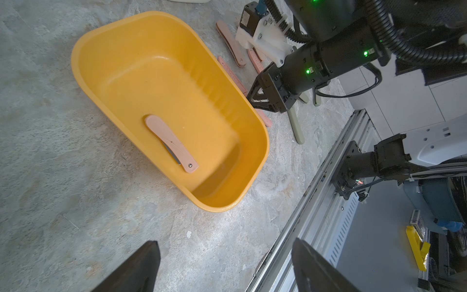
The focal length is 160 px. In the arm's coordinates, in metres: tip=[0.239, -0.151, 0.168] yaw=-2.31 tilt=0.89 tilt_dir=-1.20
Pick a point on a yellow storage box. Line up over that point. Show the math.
Yellow storage box: pixel (76, 50)
Going straight down, the gripper lands at: (173, 223)
Error right in the image ≈ -0.121 m
Error up in the image ≈ 0.158 m
Image right, in the arm's axes = (cos(yaw), sin(yaw)) = (cos(-2.31), sin(-2.31)) = (-0.674, -0.739)
Image up, in the arm's axes = (-sin(yaw), cos(yaw)) = (0.739, -0.674)
Move = error right × image right + error up × image up = -0.121 × (-0.674, -0.739) + 0.158 × (0.739, -0.674) = (0.198, -0.017) m
Target = tip + move = (0.239, -0.151) + (0.198, -0.017) = (0.437, -0.168) m
Distance to move = √(0.198² + (-0.017)²) = 0.199 m
Lined up before moving (within 0.02 m)? 0.199 ≥ 0.02, so no
